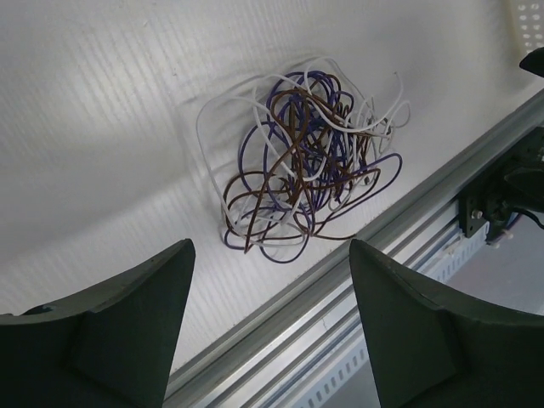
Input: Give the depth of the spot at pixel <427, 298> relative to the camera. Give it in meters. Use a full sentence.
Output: The scene depth at the spot at pixel <427, 298> is 0.082 m.
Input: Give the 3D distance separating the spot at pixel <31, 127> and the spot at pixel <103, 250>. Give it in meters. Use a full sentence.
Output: The spot at pixel <103, 250> lies at a distance from the spot at pixel <31, 127> of about 0.070 m.
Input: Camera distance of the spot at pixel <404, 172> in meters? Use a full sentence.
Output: From the lens, the spot at pixel <404, 172> is about 0.319 m away.
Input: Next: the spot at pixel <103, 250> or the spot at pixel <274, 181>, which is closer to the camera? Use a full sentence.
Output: Comparing the spot at pixel <103, 250> and the spot at pixel <274, 181>, the smaller distance from the camera belongs to the spot at pixel <103, 250>.
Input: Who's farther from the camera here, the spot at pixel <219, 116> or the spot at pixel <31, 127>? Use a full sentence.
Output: Of the pair the spot at pixel <219, 116> and the spot at pixel <31, 127>, the one farther out is the spot at pixel <219, 116>.
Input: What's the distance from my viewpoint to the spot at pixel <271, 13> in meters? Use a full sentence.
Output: From the viewpoint of this photo, the spot at pixel <271, 13> is 0.199 m away.
